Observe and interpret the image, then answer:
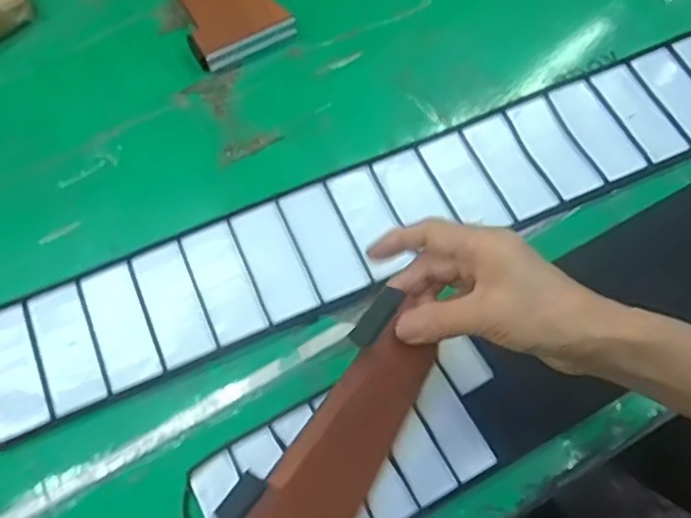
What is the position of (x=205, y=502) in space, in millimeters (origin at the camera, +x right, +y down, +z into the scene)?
(-83, 145, 390)

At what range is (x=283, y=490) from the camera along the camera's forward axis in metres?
0.329

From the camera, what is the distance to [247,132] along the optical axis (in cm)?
51.7

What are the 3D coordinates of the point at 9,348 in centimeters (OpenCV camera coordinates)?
(-22.3, 6.1, 44.5)

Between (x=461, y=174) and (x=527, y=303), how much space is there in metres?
0.178

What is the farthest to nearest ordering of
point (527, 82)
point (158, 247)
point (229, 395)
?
point (527, 82), point (158, 247), point (229, 395)

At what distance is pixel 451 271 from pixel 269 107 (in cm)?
23.5

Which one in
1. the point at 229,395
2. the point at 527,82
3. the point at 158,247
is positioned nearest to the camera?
the point at 229,395

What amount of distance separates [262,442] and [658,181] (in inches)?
13.14

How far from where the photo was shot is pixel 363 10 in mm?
567

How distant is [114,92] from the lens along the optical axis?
1.781 ft

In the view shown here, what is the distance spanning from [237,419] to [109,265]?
0.480 ft

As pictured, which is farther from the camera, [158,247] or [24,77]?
[24,77]

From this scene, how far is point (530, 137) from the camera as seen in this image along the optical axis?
1.619 feet

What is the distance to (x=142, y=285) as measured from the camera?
0.461m

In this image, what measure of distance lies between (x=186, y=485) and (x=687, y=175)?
1.333ft

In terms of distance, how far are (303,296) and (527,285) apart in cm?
17.0

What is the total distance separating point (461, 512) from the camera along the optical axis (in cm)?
38.8

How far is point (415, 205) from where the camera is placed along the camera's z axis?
47.4cm

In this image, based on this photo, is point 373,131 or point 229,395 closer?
point 229,395

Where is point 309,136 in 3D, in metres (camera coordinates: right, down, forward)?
(-0.027, -0.094, 0.515)

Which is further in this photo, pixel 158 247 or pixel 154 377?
pixel 158 247

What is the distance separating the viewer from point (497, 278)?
0.334m
